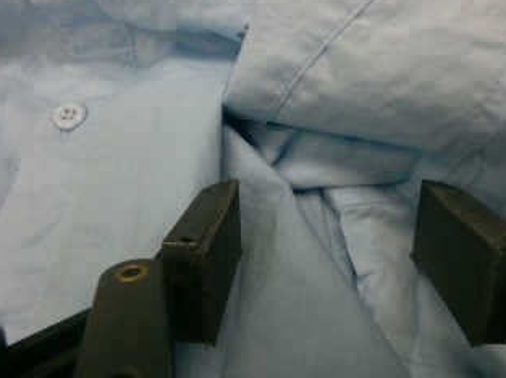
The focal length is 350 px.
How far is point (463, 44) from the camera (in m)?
0.080
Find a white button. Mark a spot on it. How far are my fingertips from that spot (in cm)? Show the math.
Where the fingertips would meet: at (325, 210), depth ≈ 11.2 cm
White button: at (70, 115), depth ≈ 11.2 cm
Ahead = object depth − fingertip depth = 11.2 − 11.2 = 0.0 cm
Right of the fingertips ≈ -8.2 cm
Down from the fingertips ≈ -3.1 cm
Straight-line distance = √(ahead² + right² + down²) = √(0.0² + (-8.2)² + (-3.1)²) = 8.8 cm
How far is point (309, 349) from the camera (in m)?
0.081
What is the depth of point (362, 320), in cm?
8.2
